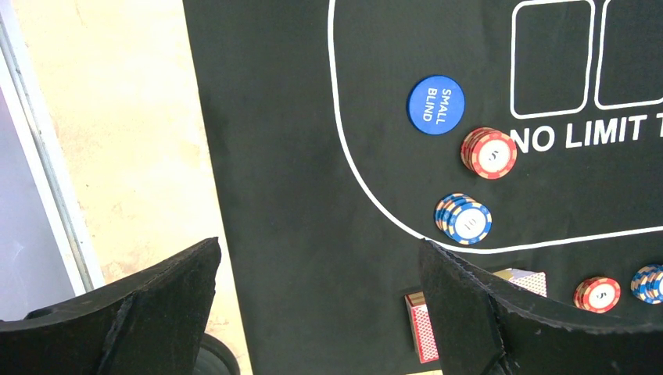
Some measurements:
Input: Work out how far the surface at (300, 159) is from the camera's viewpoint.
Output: 28.6 centimeters, roughly.
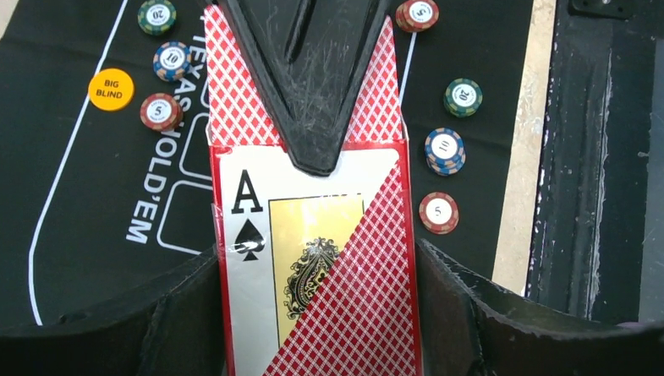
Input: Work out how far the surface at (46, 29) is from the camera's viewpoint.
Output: 43.4 centimeters, roughly.
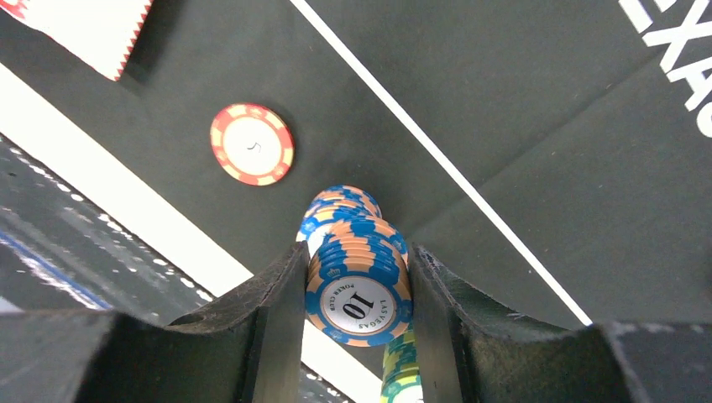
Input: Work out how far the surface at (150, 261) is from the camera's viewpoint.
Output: 22.4 centimeters, roughly.
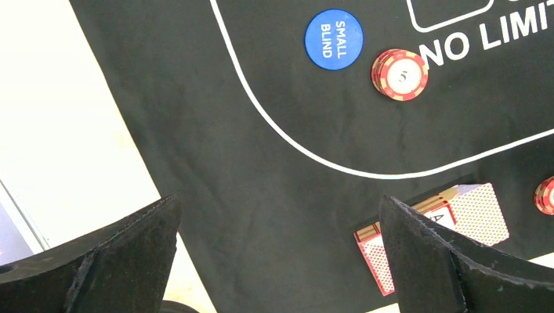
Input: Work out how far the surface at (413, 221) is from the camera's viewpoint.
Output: 10.8 centimeters, roughly.
